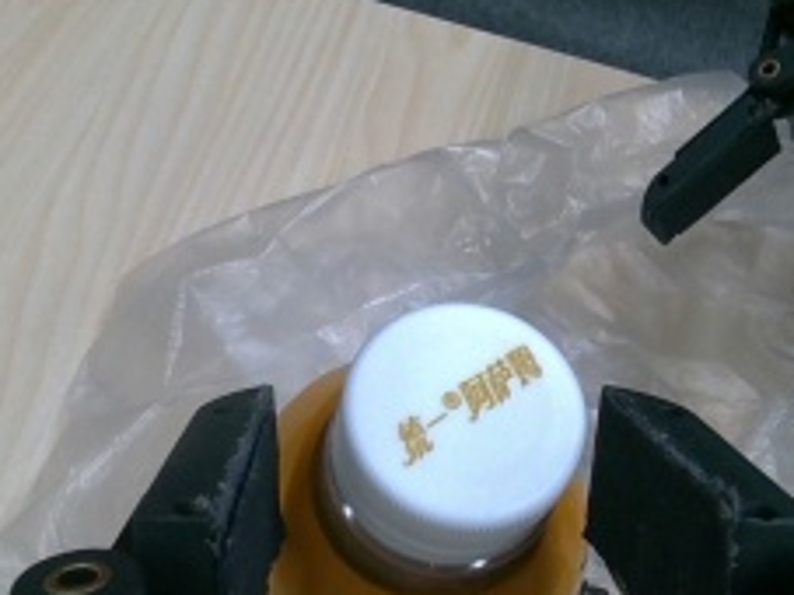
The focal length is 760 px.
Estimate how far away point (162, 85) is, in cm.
32.1
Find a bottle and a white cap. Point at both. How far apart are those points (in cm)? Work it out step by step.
Bottle: pixel (424, 582), depth ~ 8.8 cm
White cap: pixel (459, 425), depth ~ 7.8 cm
Difference in the image plane ~ 1.9 cm
Depth difference = 8.8 - 7.8 = 1.0 cm
Distance = sqrt(difference in the image plane**2 + depth difference**2) = sqrt(1.9**2 + 1.0**2) = 2.1 cm
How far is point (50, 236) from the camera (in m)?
0.287
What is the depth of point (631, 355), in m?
0.268
